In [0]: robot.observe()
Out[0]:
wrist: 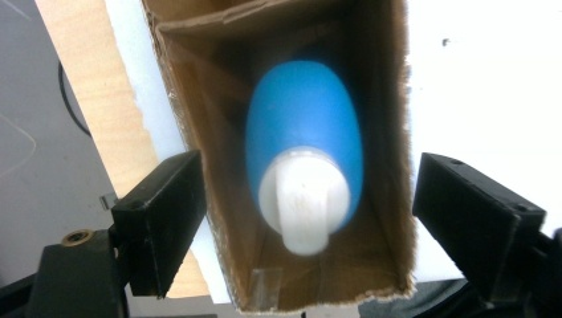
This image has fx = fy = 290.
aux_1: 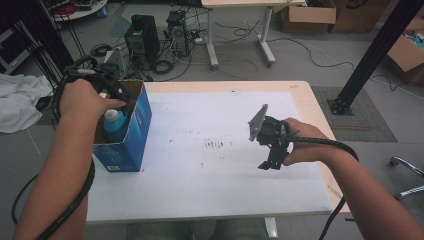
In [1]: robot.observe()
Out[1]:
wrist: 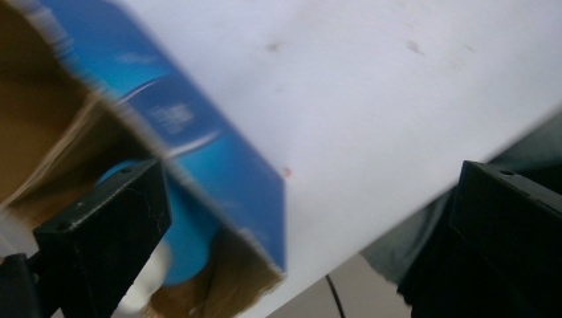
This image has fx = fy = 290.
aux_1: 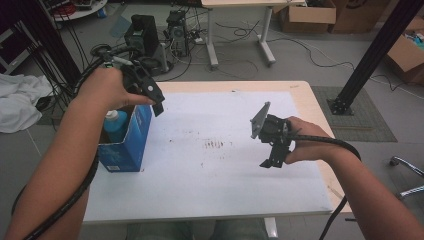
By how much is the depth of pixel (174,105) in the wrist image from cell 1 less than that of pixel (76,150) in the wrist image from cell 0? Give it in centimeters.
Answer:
86.1
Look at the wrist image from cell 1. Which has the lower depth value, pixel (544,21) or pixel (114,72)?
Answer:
pixel (114,72)
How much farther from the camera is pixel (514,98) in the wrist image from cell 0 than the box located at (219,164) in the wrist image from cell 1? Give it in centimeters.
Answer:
5.1
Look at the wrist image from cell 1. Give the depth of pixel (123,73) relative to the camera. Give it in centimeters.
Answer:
18.5
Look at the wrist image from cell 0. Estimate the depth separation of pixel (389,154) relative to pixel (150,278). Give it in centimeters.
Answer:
7.0
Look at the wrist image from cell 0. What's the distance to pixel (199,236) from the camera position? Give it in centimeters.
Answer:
34.4
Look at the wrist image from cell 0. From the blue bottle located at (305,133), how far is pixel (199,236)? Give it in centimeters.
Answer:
28.0
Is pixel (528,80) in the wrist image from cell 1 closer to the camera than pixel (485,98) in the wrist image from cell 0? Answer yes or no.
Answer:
No
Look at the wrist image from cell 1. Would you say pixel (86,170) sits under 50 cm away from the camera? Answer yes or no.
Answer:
Yes
